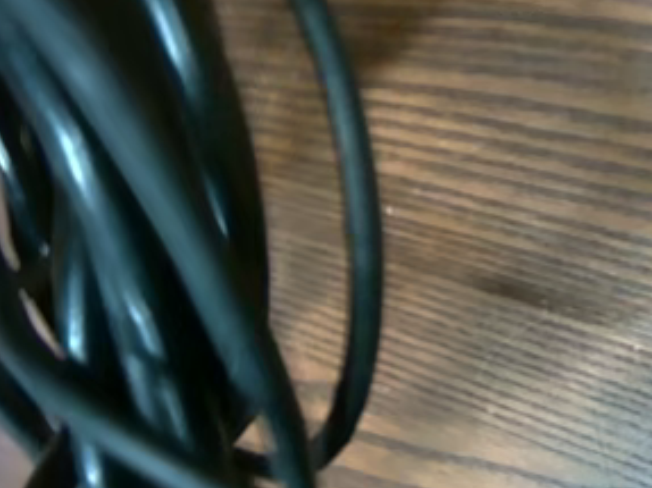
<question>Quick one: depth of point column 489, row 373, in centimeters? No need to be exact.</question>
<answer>16</answer>
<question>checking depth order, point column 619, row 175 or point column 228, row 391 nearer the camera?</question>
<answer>point column 228, row 391</answer>
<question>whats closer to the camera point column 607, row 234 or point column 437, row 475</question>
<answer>point column 607, row 234</answer>
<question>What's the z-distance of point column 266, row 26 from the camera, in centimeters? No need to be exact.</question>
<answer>18</answer>
